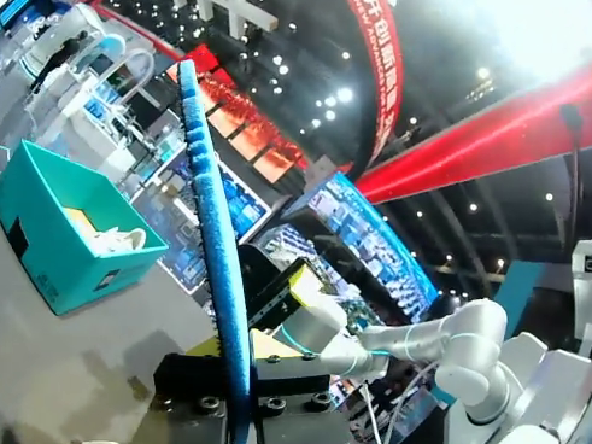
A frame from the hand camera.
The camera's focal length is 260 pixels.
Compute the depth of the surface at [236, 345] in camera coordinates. 60 mm.
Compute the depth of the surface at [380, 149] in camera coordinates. 5120 mm.
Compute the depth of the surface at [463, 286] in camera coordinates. 5678 mm.
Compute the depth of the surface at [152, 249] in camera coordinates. 506 mm.
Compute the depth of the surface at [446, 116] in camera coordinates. 3738 mm.
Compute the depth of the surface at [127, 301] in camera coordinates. 482 mm.
